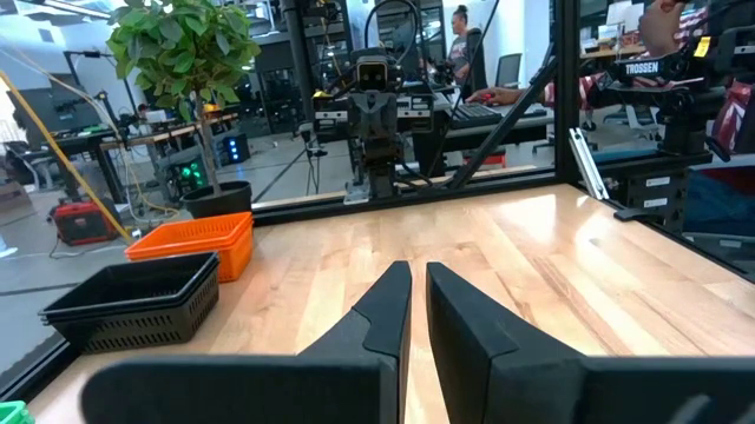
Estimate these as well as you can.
approach-axis distance from the fingertips to the black basket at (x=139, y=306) - 10 in
the black basket in-plane fingertip correction - Left by 10 in / down by 7 in
